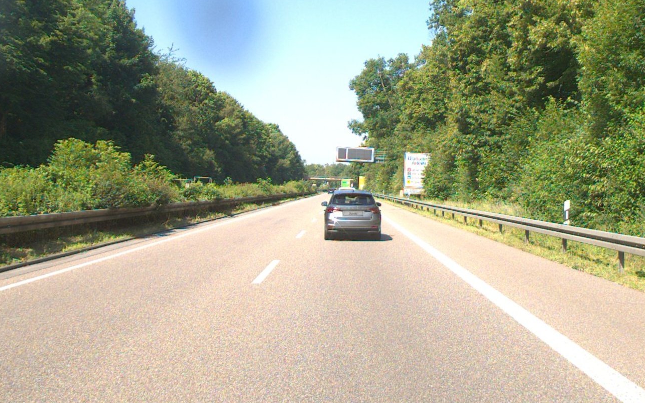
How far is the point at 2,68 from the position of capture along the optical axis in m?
52.4

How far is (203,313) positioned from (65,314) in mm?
1656

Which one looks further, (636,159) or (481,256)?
(636,159)

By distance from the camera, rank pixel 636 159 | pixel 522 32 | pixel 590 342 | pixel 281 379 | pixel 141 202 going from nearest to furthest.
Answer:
pixel 281 379, pixel 590 342, pixel 636 159, pixel 141 202, pixel 522 32

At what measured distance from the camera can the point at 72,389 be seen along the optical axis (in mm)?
6317

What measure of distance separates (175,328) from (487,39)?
39410mm

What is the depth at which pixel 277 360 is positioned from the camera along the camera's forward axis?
293 inches

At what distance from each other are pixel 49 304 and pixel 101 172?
13.8 metres

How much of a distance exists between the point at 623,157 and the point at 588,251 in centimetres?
396

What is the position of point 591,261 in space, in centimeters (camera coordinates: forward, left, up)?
(1723, -580, -124)

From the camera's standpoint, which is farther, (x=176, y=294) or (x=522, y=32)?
(x=522, y=32)

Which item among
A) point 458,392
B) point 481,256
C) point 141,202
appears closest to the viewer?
point 458,392

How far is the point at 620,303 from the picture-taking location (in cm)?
1114

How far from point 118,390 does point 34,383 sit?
74cm

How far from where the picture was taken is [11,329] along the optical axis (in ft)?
28.9

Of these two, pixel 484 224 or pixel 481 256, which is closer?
pixel 481 256

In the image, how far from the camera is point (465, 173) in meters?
48.7

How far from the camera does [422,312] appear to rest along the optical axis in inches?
403

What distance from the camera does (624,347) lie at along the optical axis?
317 inches

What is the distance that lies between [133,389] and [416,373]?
7.56 ft

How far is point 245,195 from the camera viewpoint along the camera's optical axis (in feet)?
187

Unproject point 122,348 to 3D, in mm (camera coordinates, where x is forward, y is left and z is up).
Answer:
(7978, 1922, -1352)

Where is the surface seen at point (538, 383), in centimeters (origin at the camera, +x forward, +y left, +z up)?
(652, -175, -141)
